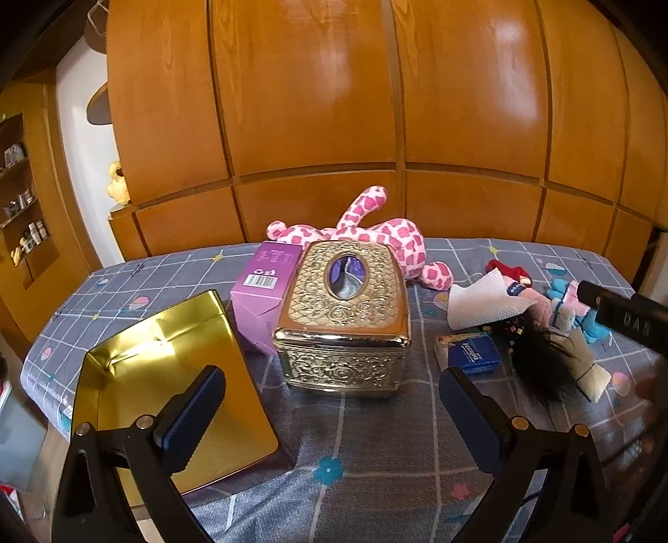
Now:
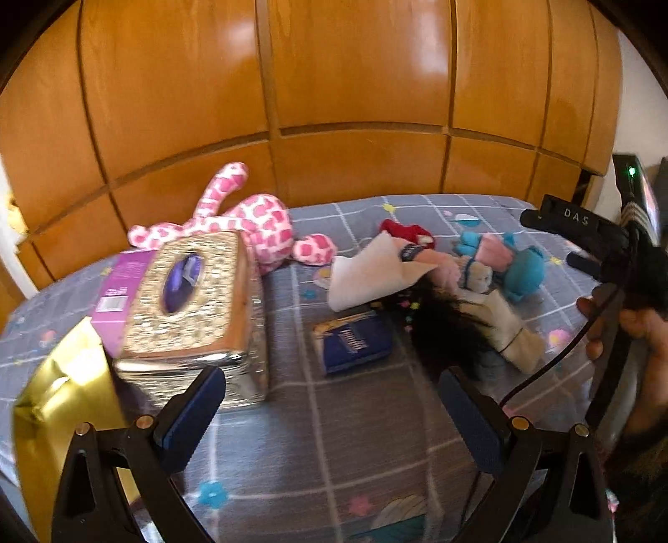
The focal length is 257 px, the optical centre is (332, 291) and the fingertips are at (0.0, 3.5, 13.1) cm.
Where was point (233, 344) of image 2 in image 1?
[401, 331]
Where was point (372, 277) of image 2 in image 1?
[485, 304]
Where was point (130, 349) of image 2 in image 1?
[298, 320]
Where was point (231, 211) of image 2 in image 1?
[377, 227]
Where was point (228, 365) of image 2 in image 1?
[394, 348]
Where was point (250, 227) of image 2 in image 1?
[395, 244]
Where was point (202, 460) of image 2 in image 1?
[327, 437]
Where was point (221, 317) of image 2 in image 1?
[391, 309]
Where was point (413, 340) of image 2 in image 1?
[512, 361]
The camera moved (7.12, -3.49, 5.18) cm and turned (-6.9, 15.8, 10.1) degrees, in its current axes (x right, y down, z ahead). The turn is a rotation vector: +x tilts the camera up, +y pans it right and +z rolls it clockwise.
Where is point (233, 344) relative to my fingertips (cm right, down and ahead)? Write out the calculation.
Match in image 1: (401, 331)
Lens distortion: too large to triangulate
Estimated depth ≈ 16.5 cm
Right of the camera ≈ -6.8 cm
Down from the camera ≈ 3.6 cm
From the fingertips = (right, down, depth) - fingertips = (-6.8, 3.6, 16.5) - (0.0, 3.5, 13.1) = (-6.8, 0.1, 3.4) cm
If I closed now, would that point be between the fingertips? no
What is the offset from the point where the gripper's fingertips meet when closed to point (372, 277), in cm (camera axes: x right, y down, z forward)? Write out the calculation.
Match in image 1: (485, 304)
Lens distortion: too large to triangulate
Estimated depth ≈ 29.7 cm
Right of the camera = (x - centre x) · depth / focal length = (372 - 332) · 29.7 / 257 = 4.6 cm
Down from the camera = (y - centre y) · depth / focal length = (277 - 291) · 29.7 / 257 = -1.6 cm
From the fingertips = (right, down, depth) - fingertips = (4.6, -1.6, 29.7) - (0.0, 3.5, 13.1) = (4.6, -5.1, 16.6) cm
If I closed now, would that point be between the fingertips? no
